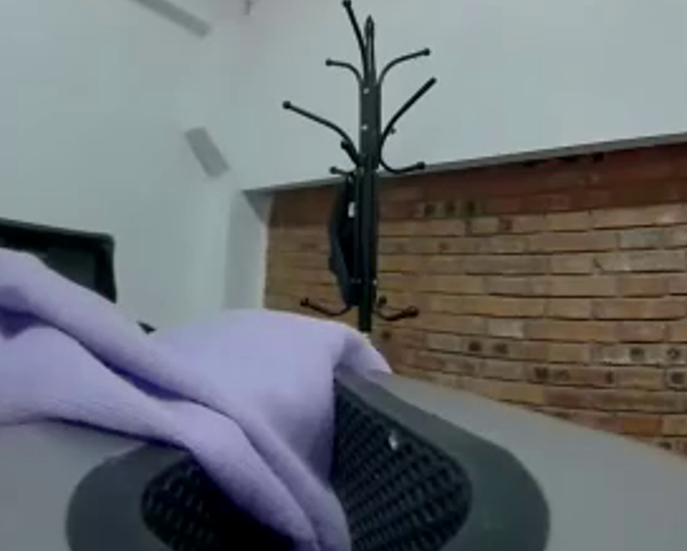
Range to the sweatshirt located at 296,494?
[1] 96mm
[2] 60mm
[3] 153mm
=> [1]
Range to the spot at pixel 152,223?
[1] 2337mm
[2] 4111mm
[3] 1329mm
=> [3]
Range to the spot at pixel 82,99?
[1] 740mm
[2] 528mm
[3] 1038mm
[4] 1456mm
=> [3]
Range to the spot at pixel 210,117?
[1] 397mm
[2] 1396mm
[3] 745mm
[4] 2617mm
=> [2]
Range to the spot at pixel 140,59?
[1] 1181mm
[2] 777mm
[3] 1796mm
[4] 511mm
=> [1]
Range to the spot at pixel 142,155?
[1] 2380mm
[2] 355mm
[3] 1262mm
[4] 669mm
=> [3]
